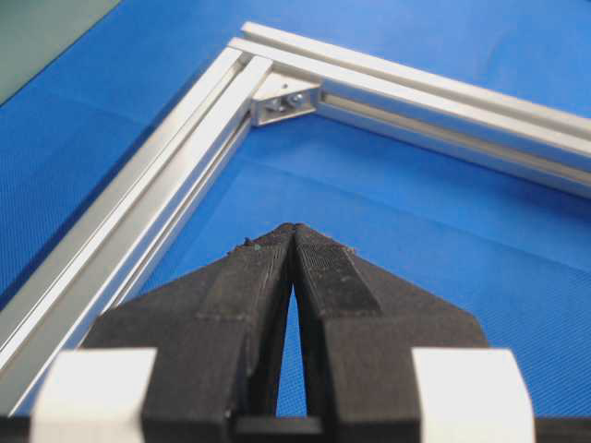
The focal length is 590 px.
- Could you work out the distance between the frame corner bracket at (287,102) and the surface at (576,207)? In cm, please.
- 16.0 cm.
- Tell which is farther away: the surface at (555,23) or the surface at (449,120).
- The surface at (555,23).
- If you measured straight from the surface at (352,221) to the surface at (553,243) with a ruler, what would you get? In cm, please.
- 9.8 cm.
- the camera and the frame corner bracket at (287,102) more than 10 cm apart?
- Yes.
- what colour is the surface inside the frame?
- It's blue.
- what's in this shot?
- Two silver metal rails meet at a bracketed corner on a blue surface, with the dark gripper fingers and their white pads in the foreground.
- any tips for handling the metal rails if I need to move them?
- Lift the joined rails together with support on both arms, so the corner joint isn't twisted.
